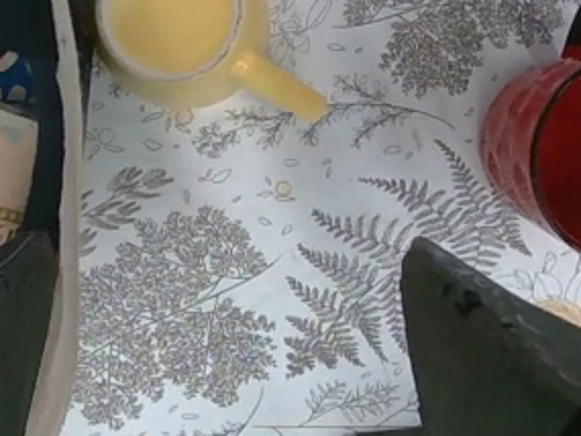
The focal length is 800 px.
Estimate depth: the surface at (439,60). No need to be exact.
Close to 16 inches.
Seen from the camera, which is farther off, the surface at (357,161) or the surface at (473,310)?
I think the surface at (357,161).
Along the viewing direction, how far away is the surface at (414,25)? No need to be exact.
Close to 16 inches.
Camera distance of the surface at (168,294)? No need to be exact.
It's 16 inches away.
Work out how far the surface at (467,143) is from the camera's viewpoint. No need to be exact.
16 inches or so.
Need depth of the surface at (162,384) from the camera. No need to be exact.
Roughly 17 inches.
